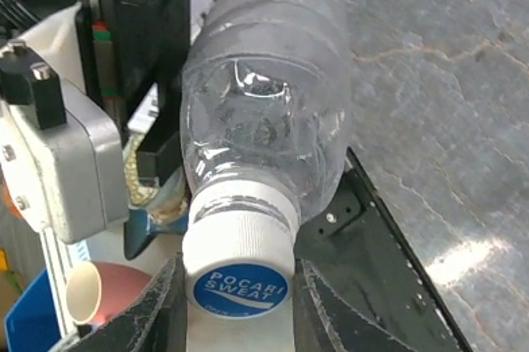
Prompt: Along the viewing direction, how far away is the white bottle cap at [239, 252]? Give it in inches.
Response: 5 inches.

